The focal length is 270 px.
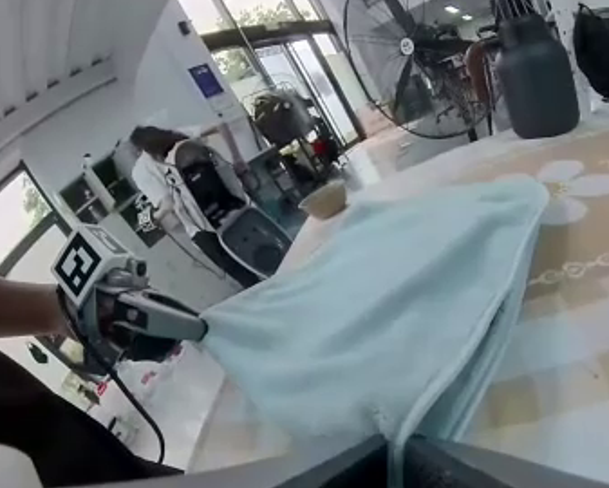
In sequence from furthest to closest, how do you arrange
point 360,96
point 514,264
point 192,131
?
point 360,96, point 192,131, point 514,264

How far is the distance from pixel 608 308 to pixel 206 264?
2950 mm

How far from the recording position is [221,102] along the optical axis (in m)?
3.605

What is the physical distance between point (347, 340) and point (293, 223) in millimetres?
2916

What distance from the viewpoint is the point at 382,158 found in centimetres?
332.5

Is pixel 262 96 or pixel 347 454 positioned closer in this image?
pixel 347 454

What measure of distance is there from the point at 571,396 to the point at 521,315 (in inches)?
2.58

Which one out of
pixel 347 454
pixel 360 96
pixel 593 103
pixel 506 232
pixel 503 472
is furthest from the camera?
pixel 360 96

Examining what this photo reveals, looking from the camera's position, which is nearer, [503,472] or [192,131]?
[503,472]

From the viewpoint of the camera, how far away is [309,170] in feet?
13.181

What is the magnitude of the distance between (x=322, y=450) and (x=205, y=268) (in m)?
2.888

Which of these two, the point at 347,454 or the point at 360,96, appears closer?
the point at 347,454

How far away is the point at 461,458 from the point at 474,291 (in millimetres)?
124

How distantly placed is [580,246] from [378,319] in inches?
7.32

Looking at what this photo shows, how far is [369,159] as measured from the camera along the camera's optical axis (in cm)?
363.1

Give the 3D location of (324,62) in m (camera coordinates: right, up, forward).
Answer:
(0.189, 3.665, 5.305)

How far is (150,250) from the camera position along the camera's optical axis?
2.527 m

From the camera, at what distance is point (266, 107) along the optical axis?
3.761 meters

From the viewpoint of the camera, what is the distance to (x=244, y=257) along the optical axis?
5.107 feet

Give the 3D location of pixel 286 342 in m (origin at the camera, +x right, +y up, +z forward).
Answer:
(-0.018, -0.083, 0.230)

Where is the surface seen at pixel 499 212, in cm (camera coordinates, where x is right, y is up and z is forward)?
(16.7, 3.6, 20.1)

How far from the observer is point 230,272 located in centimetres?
166.4

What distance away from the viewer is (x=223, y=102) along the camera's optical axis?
362.6cm
